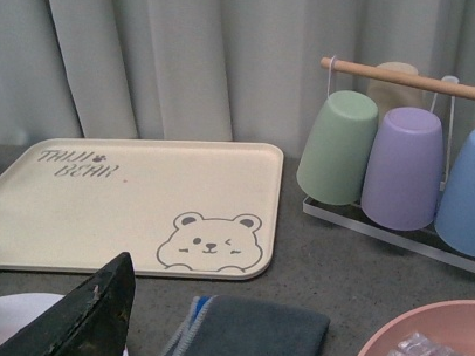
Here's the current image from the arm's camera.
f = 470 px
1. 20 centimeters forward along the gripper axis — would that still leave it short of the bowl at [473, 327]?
Nope
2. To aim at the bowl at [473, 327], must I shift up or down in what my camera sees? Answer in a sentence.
I'd say down.
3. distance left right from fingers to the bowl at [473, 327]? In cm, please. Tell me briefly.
Roughly 12.9 centimeters right for the bowl at [473, 327].
